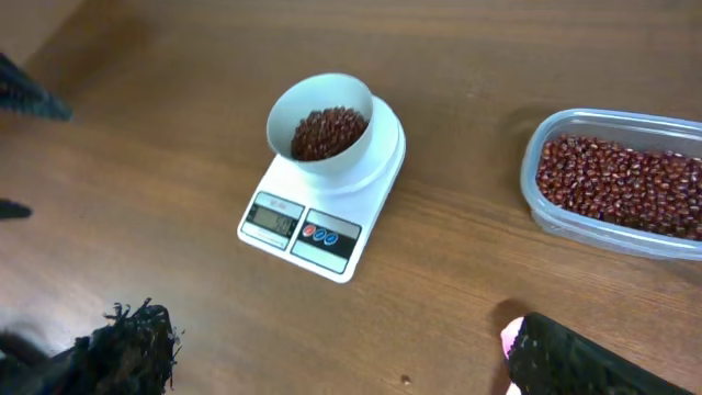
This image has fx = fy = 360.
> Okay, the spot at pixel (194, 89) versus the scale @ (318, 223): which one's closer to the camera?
Going with the scale @ (318, 223).
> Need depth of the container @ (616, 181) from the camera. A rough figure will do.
About 32 cm.
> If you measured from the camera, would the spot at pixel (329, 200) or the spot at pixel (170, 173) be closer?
The spot at pixel (329, 200) is the nearer one.
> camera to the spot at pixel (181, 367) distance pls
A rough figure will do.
Estimated at 38 cm.
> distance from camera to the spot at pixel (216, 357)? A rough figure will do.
I'd estimate 38 cm.
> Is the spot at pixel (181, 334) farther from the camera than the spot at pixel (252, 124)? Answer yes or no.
No.
